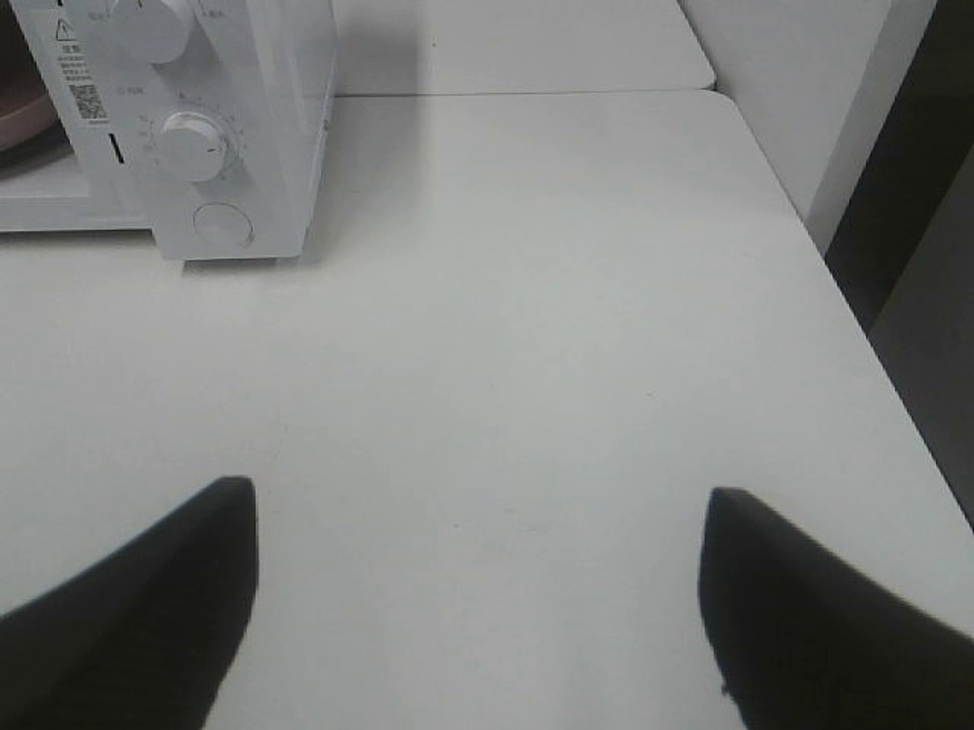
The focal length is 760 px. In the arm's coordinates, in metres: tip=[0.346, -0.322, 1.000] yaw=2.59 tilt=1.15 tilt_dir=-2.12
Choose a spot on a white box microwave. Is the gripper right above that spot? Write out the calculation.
White box microwave: pixel (242, 139)
Going straight down, the gripper lands: below the picture
Offset right in the picture ≈ -0.134 m
Offset up in the picture ≈ 0.330 m
Picture right, in the arm's axes = (cos(yaw), sin(yaw)) = (cos(2.59), sin(2.59)) = (-0.852, 0.524)
Picture up, in the arm's axes = (-sin(yaw), cos(yaw)) = (-0.524, -0.852)
Move = offset right × picture right + offset up × picture up = -0.134 × (-0.852, 0.524) + 0.330 × (-0.524, -0.852) = (-0.059, -0.351) m
Goal = tip + move = (0.346, -0.322) + (-0.059, -0.351) = (0.287, -0.673) m
Distance to move = √((-0.059)² + (-0.351)²) = 0.356 m
Lined up (within 0.02 m)? 0.356 ≥ 0.02, so no
